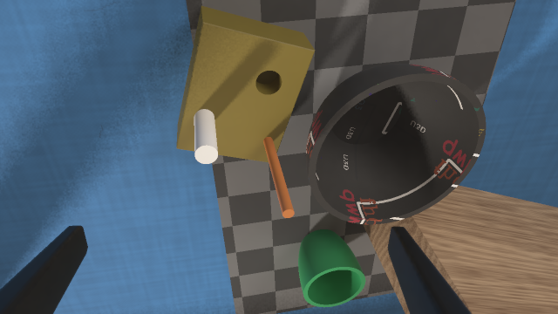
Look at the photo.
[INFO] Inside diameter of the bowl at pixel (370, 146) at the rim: 0.099 meters
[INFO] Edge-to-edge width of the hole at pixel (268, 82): 0.015 meters
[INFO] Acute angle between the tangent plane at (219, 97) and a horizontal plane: 0°
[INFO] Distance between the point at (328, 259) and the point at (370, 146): 0.094 meters
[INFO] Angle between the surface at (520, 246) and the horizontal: 90°
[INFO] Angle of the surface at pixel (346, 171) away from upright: 30°
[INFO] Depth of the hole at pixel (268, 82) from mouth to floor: 0.014 meters
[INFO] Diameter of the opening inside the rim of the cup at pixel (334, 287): 0.044 meters
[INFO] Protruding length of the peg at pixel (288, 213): 0.065 meters
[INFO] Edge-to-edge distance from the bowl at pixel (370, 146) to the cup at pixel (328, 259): 0.057 meters
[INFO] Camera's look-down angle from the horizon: 52°
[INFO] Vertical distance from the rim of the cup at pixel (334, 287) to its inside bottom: 0.040 meters
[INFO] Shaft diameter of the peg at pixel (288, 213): 0.006 meters
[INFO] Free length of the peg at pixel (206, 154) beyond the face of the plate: 0.037 meters
